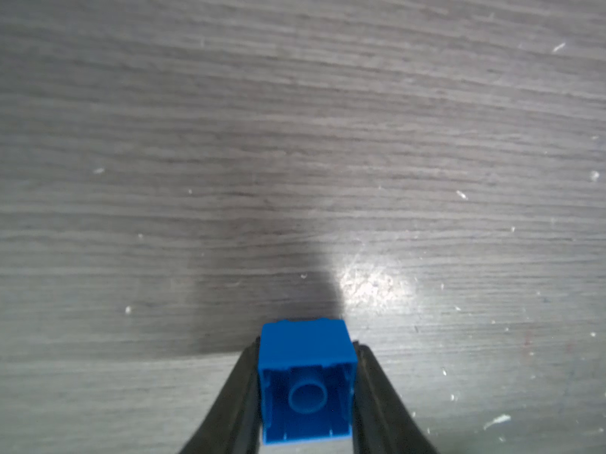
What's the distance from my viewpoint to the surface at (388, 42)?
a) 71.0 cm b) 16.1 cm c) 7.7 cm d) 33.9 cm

c

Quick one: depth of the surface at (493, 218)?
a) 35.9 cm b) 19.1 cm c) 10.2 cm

c

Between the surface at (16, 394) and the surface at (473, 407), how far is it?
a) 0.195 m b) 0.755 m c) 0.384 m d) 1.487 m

a

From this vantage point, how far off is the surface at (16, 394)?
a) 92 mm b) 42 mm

a

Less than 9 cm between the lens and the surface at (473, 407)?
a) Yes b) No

b

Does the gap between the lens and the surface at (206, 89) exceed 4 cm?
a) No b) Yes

b

